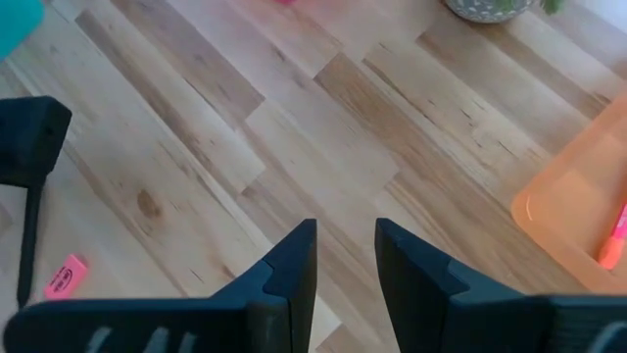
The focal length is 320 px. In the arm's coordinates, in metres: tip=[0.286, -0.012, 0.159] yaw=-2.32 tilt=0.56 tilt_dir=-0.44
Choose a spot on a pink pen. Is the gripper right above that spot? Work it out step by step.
Pink pen: at (610, 253)
Going straight down, the gripper lands at: (367, 231)
Gap right in the picture ≈ 0.184 m
Gap up in the picture ≈ -0.016 m
Picture right, in the arm's axes = (cos(yaw), sin(yaw)) = (cos(-2.32), sin(-2.32)) = (-0.681, -0.732)
Picture up, in the arm's axes = (-sin(yaw), cos(yaw)) = (0.732, -0.681)
Move = gap right * picture right + gap up * picture up = 0.184 * (-0.681, -0.732) + (-0.016) * (0.732, -0.681) = (-0.137, -0.124) m
New position = tip + move = (0.286, -0.012) + (-0.137, -0.124) = (0.149, -0.136) m
Distance to move = sqrt((-0.137)^2 + (-0.124)^2) = 0.185 m
Lined up (within 0.02 m)? 0.185 >= 0.02, so no
